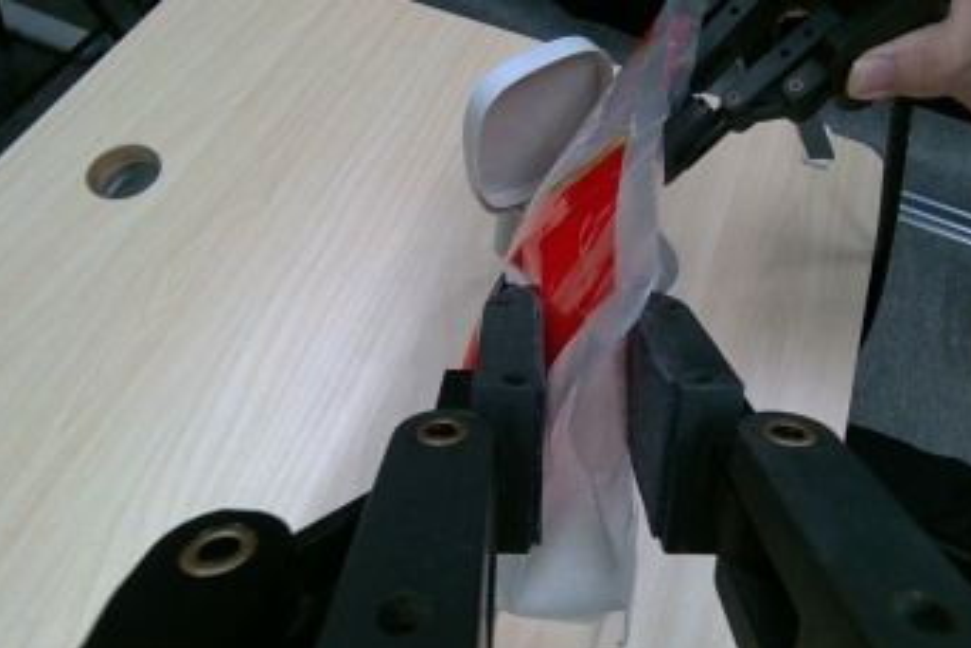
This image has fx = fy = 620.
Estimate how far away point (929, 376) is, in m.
1.100
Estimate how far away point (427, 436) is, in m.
0.077
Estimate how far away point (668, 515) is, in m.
0.089
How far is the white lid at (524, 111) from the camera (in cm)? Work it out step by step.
True size ~ 7.6 cm
Endpoints: (472, 189), (574, 38)
Apparent size = sqrt((574 - 472)**2 + (189 - 38)**2) = 182 px
Depth = focal length * true size / apparent size = 620 * 7.6 / 182 = 25.9 cm
